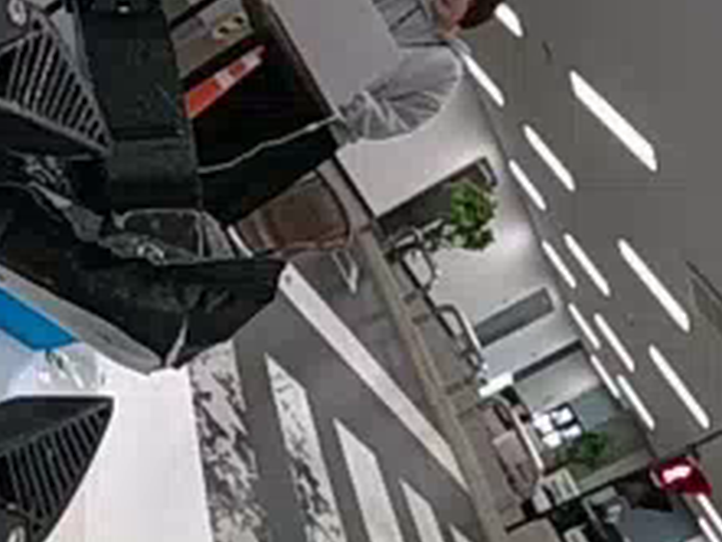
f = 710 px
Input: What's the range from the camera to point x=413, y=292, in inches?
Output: Measured from the camera, point x=413, y=292 is 329 in away.
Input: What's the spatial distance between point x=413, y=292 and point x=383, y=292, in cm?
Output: distance from point x=413, y=292 to point x=383, y=292 is roughly 53 cm
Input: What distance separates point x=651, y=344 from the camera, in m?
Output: The depth of point x=651, y=344 is 7.88 m.
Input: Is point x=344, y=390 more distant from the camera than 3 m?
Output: Yes.
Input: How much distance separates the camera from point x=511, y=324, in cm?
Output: The depth of point x=511, y=324 is 880 cm.
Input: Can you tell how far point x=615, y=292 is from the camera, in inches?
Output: From where the picture was taken, point x=615, y=292 is about 315 in away.
